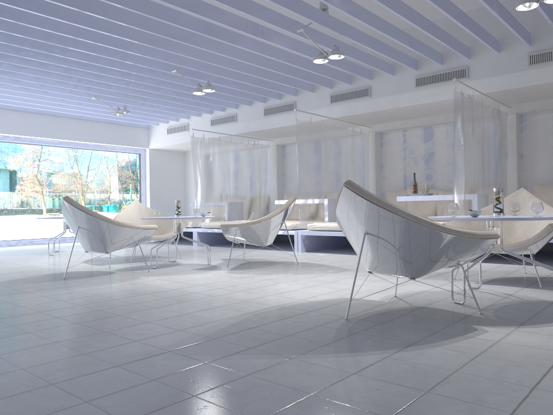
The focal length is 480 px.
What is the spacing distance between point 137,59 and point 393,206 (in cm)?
466

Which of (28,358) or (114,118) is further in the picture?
(114,118)

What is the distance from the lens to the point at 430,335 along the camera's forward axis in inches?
88.6

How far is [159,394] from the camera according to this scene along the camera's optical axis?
1.58 m

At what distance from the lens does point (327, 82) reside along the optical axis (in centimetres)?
734

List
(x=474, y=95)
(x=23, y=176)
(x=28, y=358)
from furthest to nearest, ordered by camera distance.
1. (x=23, y=176)
2. (x=474, y=95)
3. (x=28, y=358)

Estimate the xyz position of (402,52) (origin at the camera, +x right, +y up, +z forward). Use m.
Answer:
(1.63, 2.00, 6.18)

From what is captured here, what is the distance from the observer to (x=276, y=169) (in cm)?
953

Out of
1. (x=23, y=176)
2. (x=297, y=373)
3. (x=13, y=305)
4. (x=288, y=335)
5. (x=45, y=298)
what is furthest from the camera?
(x=23, y=176)

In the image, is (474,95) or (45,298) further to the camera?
(474,95)

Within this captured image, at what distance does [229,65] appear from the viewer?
247 inches

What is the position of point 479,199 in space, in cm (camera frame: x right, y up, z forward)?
(241, 10, 567)

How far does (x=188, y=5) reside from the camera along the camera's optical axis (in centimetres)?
445

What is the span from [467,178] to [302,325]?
3683mm

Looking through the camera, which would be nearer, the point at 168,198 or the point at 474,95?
the point at 474,95

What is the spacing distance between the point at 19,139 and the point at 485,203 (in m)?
7.91

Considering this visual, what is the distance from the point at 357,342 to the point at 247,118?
693 cm

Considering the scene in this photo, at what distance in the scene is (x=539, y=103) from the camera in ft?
21.1

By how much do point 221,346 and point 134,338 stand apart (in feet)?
1.49

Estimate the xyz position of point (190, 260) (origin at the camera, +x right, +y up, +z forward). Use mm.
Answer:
(-1042, -641, 5830)

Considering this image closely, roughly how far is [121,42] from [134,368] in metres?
4.58

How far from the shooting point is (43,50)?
5.51 metres

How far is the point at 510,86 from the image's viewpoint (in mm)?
5744
